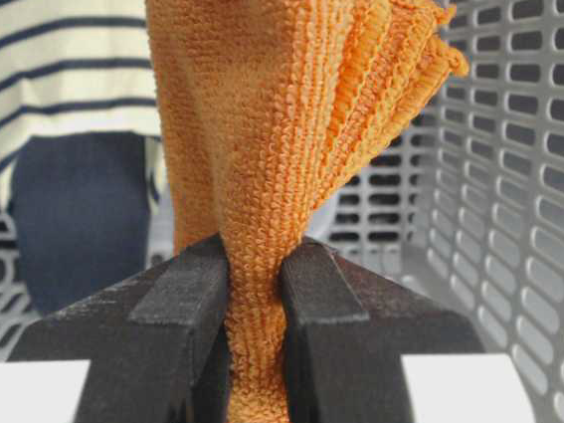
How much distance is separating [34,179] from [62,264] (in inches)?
1.77

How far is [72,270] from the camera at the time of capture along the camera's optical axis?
0.318 meters

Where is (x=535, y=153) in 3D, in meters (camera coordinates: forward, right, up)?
(0.291, 0.116, 0.026)

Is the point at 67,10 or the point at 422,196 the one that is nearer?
the point at 67,10

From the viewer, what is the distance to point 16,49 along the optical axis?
0.943 feet

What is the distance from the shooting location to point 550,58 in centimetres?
27.4

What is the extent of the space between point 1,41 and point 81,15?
0.041 metres

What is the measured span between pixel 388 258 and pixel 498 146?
0.409 ft

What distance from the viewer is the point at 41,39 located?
286 millimetres

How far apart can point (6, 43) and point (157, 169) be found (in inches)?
3.64

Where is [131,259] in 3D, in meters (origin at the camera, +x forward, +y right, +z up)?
(0.328, -0.078, -0.025)

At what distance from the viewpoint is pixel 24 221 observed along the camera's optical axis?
30.9 centimetres

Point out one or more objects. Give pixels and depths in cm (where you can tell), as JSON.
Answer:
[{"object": "cloth", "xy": [282, 125]}, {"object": "navy-and-cream striped slipper", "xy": [62, 56], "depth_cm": 28.3}]

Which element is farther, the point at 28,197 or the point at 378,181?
the point at 378,181

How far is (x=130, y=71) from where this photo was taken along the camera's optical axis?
0.288 meters

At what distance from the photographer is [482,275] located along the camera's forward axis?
1.116 ft

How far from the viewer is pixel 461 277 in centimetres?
36.4
